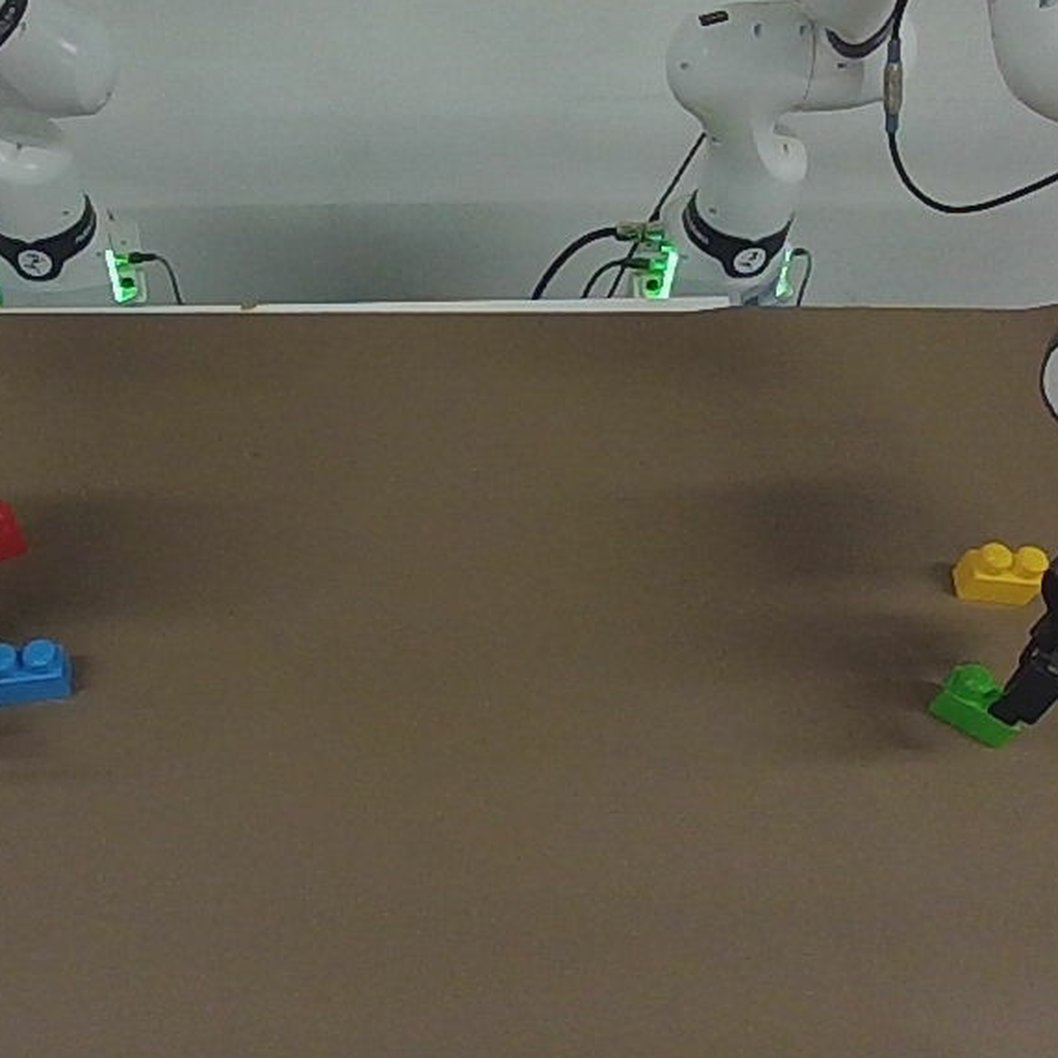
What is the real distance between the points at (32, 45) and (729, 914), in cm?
97.5
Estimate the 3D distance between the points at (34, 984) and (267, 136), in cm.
133.8
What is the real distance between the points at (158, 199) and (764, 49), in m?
1.072
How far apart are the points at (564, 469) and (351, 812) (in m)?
0.409
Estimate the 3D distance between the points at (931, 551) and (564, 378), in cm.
39.4
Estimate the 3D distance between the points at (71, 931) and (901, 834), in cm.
65.2
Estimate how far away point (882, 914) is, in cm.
87.4
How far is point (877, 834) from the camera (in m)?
0.906
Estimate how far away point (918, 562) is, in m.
1.061
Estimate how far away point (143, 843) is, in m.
0.898
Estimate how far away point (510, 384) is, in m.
1.190
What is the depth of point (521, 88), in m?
1.737
